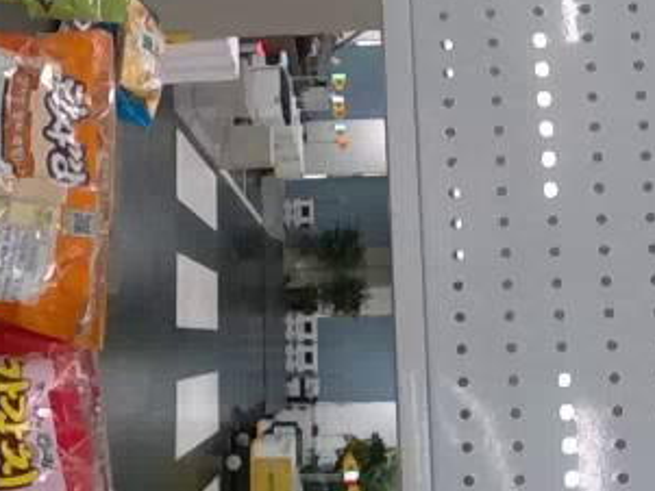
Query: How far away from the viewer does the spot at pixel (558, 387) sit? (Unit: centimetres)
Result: 43.7 centimeters.
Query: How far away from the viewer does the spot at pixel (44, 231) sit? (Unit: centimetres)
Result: 42.0 centimeters.
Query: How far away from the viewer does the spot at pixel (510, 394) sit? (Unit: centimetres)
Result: 43.7 centimeters.
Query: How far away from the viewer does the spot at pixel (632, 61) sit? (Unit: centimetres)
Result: 45.0 centimeters.
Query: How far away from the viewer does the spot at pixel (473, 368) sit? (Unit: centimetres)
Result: 43.8 centimeters.
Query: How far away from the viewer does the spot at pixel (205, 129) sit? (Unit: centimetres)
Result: 660.9 centimeters.
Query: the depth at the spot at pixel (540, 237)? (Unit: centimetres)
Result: 44.5 centimeters.
